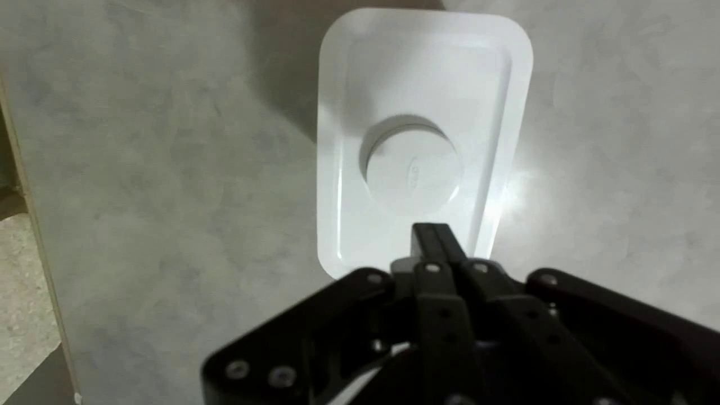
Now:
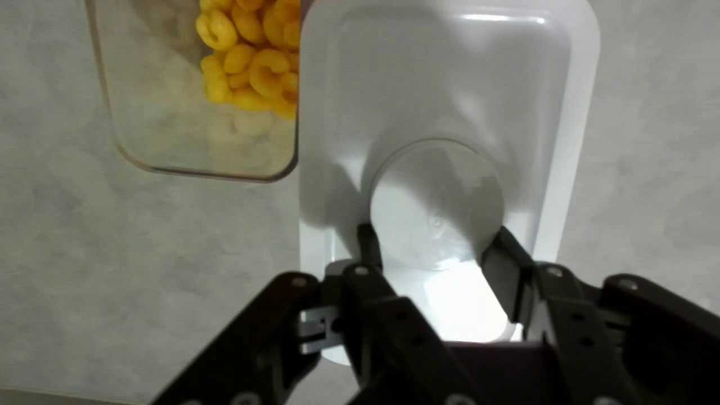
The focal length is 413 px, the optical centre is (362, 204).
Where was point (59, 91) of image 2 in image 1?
[194, 184]
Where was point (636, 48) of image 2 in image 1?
[704, 145]
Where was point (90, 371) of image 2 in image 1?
out of view
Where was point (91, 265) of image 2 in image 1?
[201, 326]
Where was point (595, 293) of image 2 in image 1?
on the gripper
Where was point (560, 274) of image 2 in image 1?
on the gripper
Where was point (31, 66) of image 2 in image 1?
[172, 165]
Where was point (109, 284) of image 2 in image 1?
[215, 343]
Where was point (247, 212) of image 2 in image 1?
hidden
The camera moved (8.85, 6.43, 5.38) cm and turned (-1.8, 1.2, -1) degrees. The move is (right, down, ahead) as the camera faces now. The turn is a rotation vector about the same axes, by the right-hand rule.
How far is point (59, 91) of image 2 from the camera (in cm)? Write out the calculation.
Same point in image 1: (194, 184)
Lens distortion: small
With the camera's turn undone = (194, 184) rotated by (1.8, -1.2, 1) degrees = (184, 168)
Parallax in x = 184 - 59 = 125 px
Pixels from centre = 184 - 362 = -178 px
Depth = (focal length * move right - pixels from centre * move ahead) / parallax = (413 * 8.85 - (-178) * 5.38) / 125 = (3655.05 - (-957.64)) / 125 = 4612.69 / 125 = 36.9 cm
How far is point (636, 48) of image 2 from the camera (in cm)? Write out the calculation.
Same point in image 1: (704, 145)
Lens distortion: small
With the camera's turn undone = (704, 145) rotated by (1.8, -1.2, 1) degrees = (692, 139)
Parallax in y = 139 - 48 = 91 px
Pixels from centre = 139 - 204 = -65 px
Depth = (focal length * move down - pixels from centre * move ahead) / parallax = (413 * 6.43 - (-65) * 5.38) / 91 = (2655.59 - (-349.7)) / 91 = 3005.29 / 91 = 33.0 cm
